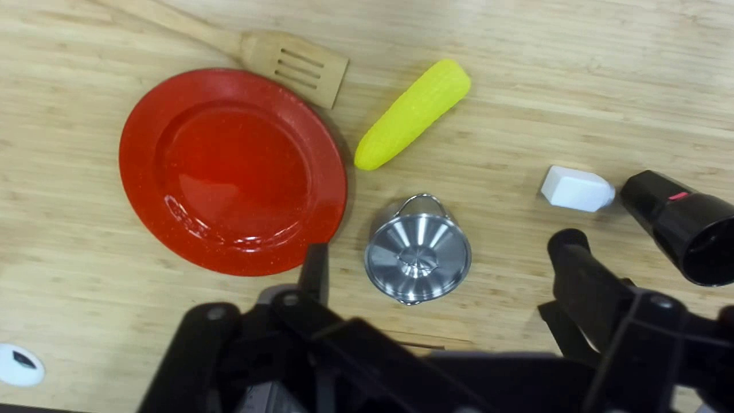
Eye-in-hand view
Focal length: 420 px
Q1. So how far away from us is the lid at (418, 258) in this picture (centimeters)? Return JSON.
A1. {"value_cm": 47.6}

Q2. Distance from the spot at pixel (321, 295) to the lid at (418, 258) (centimeters)? Return JSON.
A2. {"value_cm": 35.2}

Q3. How far does the spot at pixel (365, 212) sit from the spot at pixel (485, 263) (centimeters)? Return JSON.
A3. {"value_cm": 17.4}

Q4. Find the depth of the spot at pixel (340, 23). Answer in centimeters. Return JSON.
A4. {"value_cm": 42.1}

Q5. I need the actual distance from the spot at pixel (29, 234) to the spot at pixel (294, 197), not the on-screen one. Answer in centimeters. Return JSON.
A5. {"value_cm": 36.2}

Q6. Estimate depth: the spot at pixel (485, 263). Answer in centimeters. Return JSON.
A6. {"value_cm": 55.4}

Q7. Is the spot at pixel (294, 197) out past 77 cm from the camera? Return JSON.
A7. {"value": false}

Q8. 88 cm — is the spot at pixel (459, 296) closer than that to the camera? Return JSON.
A8. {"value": true}

